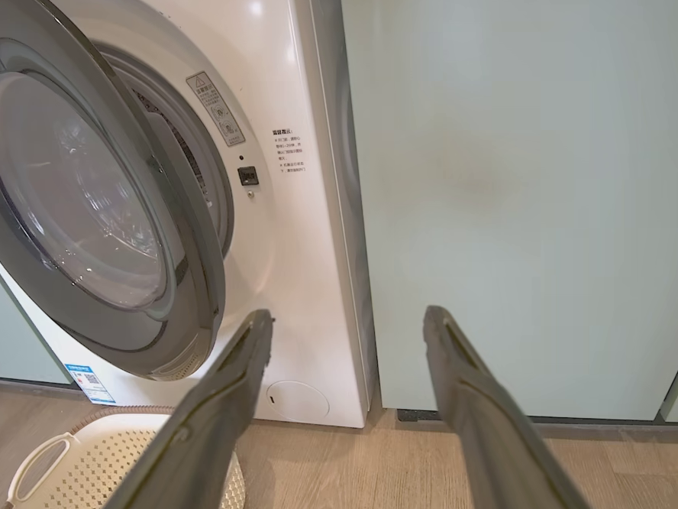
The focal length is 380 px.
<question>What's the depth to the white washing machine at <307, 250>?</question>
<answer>477 mm</answer>
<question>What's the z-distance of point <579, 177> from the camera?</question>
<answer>385 mm</answer>
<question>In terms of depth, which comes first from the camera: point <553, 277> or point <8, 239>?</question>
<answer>Point <553, 277></answer>
